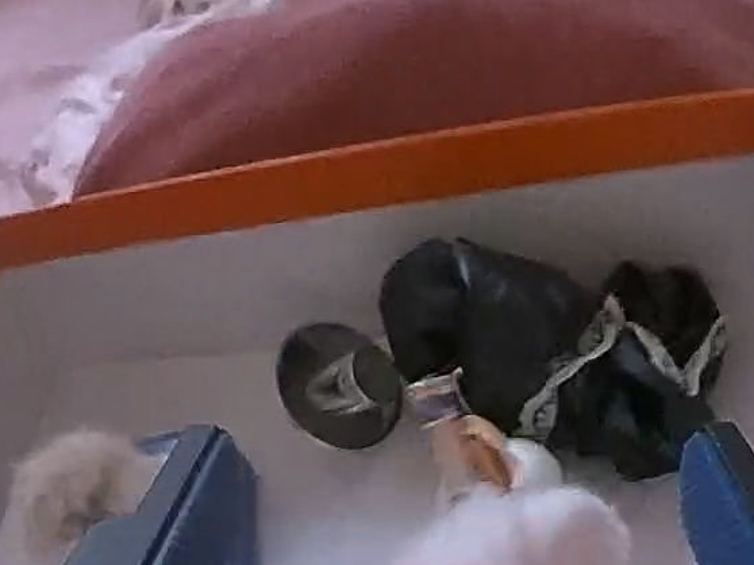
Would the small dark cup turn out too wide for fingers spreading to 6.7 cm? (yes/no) No
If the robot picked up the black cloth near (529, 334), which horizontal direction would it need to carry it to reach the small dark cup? left
